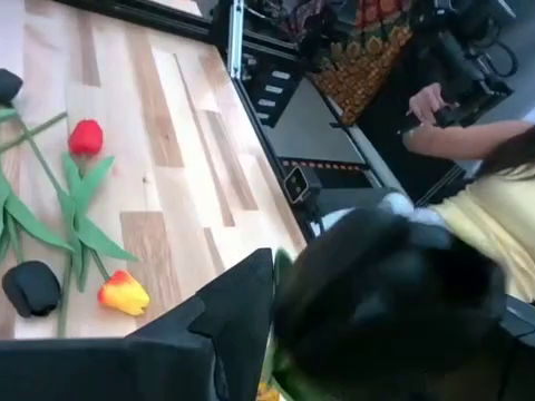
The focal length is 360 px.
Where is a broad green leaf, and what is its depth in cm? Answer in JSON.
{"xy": [18, 211], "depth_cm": 32.6}
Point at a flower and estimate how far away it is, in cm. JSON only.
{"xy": [122, 295], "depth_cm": 32.0}
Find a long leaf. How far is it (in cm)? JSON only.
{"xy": [1, 185], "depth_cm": 33.3}
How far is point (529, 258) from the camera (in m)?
0.66
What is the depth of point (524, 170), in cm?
68.3
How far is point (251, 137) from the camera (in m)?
0.61
